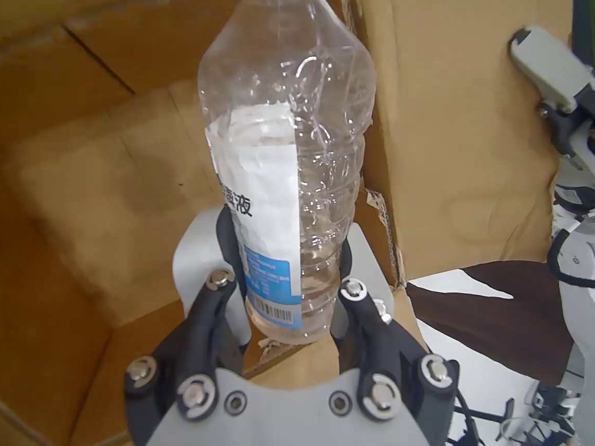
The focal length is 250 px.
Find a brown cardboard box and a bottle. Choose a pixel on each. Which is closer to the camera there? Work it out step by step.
Brown cardboard box: pixel (80, 212), depth ~ 25.6 cm
Bottle: pixel (287, 83), depth ~ 7.0 cm
Compare the depths: 7.0 < 25.6
Answer: bottle
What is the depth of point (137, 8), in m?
0.115
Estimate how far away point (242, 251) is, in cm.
10.5
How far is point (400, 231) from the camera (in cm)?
19.2
